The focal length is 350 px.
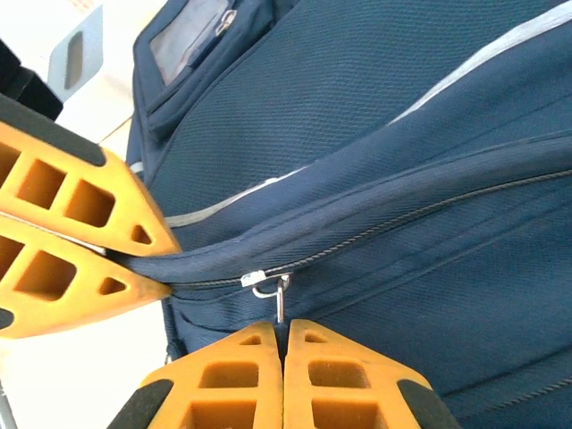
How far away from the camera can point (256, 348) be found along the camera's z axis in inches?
2.97

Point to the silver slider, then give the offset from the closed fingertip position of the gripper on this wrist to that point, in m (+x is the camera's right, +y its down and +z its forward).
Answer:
(254, 279), offset (-0.009, -0.016, 0.001)

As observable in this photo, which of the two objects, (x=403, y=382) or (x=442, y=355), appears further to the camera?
(x=442, y=355)

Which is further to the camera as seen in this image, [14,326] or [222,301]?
[222,301]

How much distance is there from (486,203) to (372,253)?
0.032 meters

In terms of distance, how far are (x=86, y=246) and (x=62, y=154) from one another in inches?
0.98

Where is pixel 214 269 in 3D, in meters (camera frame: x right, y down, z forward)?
(-0.019, 0.015, 0.094)

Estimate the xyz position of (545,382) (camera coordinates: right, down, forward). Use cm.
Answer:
(6.4, 4.2, 8.5)

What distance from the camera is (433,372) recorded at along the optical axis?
3.73 inches

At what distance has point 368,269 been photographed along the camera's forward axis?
100 mm

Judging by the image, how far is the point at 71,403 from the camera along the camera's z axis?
11.57 inches

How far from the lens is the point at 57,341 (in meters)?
0.335

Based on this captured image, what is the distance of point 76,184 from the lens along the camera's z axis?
9.2 centimetres

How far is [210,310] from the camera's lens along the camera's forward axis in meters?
0.115

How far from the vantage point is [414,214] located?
93 mm

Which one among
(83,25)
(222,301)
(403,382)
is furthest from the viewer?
(83,25)

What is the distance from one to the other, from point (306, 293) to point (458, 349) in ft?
0.143

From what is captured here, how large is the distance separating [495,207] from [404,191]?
25 mm
